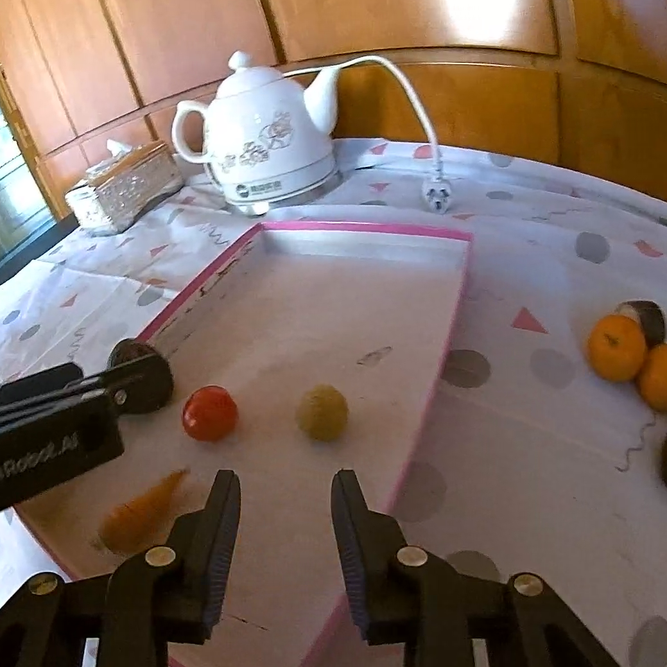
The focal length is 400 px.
need width of the small yellow fruit at (323, 407)
Use mm. Approximately 25 millimetres.
What's the camera depth reading for the small yellow fruit at (323, 407) (mm)? Approximately 184 millimetres.
Who's closer to the camera, the white teapot at (266, 128) or the orange fruit at (615, 348)? The orange fruit.
